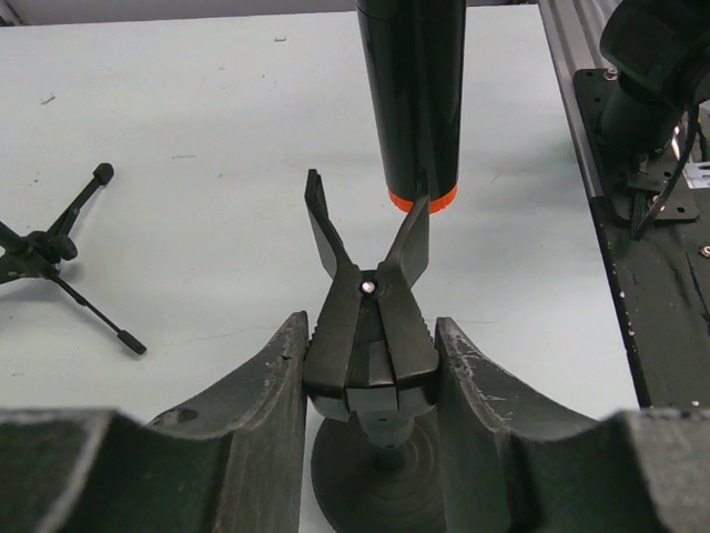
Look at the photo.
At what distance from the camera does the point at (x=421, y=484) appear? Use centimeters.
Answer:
30.2 cm
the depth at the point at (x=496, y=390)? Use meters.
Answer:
0.086 m
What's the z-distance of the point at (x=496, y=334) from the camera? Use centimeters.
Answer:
36.0 cm
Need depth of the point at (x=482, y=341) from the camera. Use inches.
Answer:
14.1 in
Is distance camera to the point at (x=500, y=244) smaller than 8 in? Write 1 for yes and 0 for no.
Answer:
0
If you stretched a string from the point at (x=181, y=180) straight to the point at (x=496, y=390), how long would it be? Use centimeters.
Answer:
45.0 cm
